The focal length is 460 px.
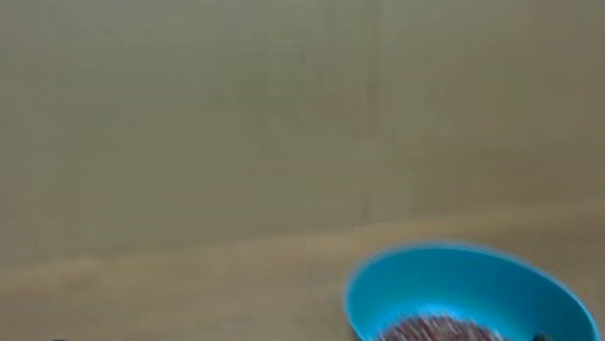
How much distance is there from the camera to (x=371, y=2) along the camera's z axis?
572 millimetres

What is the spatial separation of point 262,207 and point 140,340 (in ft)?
0.79

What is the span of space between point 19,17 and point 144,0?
12.5 centimetres

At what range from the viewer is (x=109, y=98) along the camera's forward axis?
52.5cm

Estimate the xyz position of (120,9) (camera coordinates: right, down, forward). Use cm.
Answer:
(-19.3, -17.0, 50.1)

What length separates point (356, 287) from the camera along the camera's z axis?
0.35m

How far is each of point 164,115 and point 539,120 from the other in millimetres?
541

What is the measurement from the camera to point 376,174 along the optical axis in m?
0.65

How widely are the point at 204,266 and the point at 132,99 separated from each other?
0.21 meters

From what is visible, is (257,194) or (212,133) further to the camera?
(257,194)

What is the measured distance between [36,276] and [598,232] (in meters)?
0.74

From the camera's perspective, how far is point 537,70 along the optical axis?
66.6cm

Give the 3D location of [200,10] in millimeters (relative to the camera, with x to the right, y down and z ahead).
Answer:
(-113, -176, 523)

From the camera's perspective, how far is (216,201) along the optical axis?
0.60 meters

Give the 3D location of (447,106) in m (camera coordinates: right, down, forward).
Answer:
(0.201, -0.088, 0.645)

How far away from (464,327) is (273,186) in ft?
1.05

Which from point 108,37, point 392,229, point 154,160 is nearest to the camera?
point 108,37

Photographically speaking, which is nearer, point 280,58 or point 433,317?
point 433,317

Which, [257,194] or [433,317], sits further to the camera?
[257,194]

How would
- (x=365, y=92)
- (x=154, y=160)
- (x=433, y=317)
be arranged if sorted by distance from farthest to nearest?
(x=365, y=92), (x=154, y=160), (x=433, y=317)

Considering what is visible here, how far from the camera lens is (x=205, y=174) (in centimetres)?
58.3

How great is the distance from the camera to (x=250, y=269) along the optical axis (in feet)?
1.81

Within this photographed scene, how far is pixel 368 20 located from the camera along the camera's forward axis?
1.895 feet
